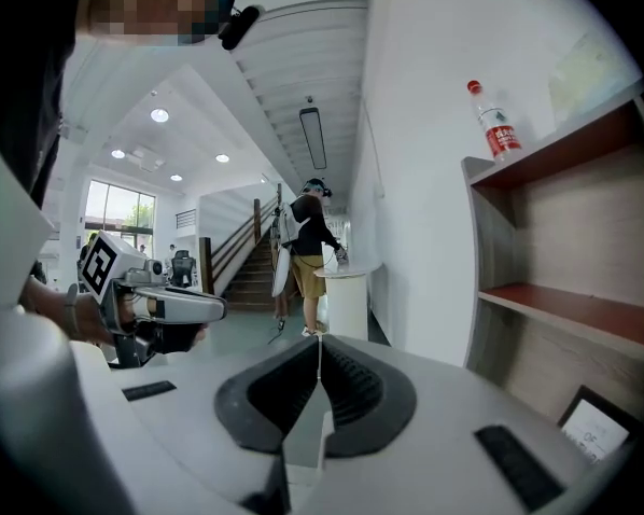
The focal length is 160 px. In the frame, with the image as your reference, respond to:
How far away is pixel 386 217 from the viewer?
1.253 metres

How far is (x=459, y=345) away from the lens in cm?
42.2

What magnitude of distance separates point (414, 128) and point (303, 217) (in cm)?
100.1

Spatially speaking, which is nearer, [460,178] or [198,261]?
[460,178]

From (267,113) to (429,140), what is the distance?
2043 mm

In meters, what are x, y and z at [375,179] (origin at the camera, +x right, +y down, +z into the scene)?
(0.514, -0.749, 1.439)

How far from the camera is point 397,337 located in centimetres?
106.2

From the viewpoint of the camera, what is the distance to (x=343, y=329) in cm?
110.7

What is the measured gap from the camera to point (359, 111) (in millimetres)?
1593

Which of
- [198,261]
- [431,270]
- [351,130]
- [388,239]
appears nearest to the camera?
[431,270]

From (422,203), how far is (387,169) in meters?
0.566

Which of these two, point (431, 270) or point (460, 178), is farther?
point (431, 270)

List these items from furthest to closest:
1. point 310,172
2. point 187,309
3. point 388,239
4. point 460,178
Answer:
point 310,172 → point 388,239 → point 460,178 → point 187,309

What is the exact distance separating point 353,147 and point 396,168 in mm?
1940

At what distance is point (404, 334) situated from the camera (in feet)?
3.103

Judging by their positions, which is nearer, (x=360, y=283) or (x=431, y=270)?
(x=431, y=270)

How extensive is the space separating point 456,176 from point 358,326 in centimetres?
105.4

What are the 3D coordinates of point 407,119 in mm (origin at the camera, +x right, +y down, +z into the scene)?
(431, -688, 613)

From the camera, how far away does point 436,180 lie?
1.724 ft

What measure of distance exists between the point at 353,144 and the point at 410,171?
2114 mm

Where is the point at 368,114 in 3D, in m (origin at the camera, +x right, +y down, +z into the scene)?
(0.457, -1.364, 1.234)

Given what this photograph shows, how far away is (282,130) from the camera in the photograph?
1.943 metres

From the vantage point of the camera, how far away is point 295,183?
3506 millimetres
